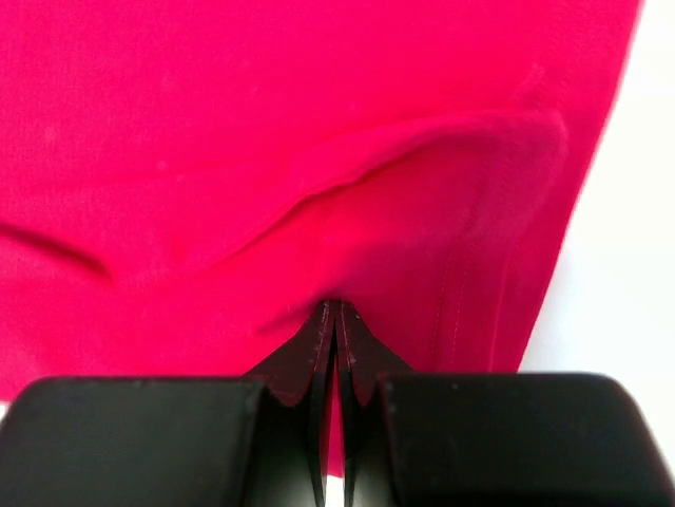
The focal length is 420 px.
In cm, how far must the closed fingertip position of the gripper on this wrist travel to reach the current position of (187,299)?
5.3

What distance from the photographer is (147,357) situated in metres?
0.156

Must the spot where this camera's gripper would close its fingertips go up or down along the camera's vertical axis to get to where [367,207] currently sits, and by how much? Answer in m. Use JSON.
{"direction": "up", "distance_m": 0.036}

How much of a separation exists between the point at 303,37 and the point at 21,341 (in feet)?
0.500

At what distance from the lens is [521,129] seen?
133 mm

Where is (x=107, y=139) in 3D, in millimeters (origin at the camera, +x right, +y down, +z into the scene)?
(-79, -39, 143)

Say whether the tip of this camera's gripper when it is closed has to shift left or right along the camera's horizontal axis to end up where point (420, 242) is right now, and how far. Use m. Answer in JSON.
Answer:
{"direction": "right", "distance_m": 0.029}

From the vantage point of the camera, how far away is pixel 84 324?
15.5 cm

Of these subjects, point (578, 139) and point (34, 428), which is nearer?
point (34, 428)

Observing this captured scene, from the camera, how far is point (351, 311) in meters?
0.129

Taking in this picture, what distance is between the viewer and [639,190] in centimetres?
14.0

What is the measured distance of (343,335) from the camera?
106mm

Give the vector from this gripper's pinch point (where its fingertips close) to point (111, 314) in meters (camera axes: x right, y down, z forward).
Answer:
(-0.083, 0.002, 0.004)

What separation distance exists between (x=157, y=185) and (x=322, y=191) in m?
0.058

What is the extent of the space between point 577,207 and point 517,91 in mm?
45

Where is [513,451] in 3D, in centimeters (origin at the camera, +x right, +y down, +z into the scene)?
(1.3, 1.4, 2.9)

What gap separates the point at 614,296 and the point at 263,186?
0.130m

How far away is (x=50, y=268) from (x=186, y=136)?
0.232 feet

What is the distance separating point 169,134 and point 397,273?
9.2cm

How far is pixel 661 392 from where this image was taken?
152 mm

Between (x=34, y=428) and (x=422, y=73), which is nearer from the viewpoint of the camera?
(x=34, y=428)

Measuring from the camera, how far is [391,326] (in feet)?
0.496

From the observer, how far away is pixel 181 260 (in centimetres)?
14.7

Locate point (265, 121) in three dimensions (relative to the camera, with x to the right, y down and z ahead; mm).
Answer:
(-23, -44, 140)
